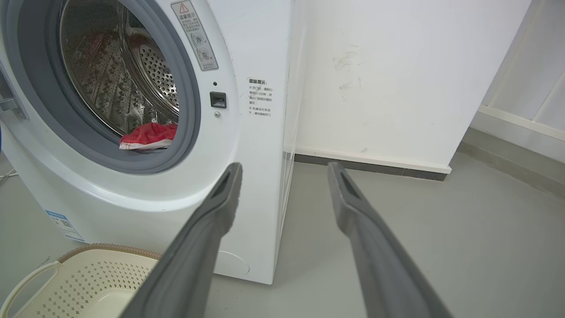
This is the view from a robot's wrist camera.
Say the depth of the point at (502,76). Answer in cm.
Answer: about 102.2 centimetres
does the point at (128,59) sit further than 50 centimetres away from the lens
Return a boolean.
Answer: true
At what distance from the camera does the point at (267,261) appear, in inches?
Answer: about 18.9 inches
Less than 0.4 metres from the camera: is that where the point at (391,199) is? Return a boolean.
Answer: false
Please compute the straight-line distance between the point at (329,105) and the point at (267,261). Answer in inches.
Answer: about 25.0 inches
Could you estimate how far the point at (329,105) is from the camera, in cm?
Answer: about 87.8 centimetres
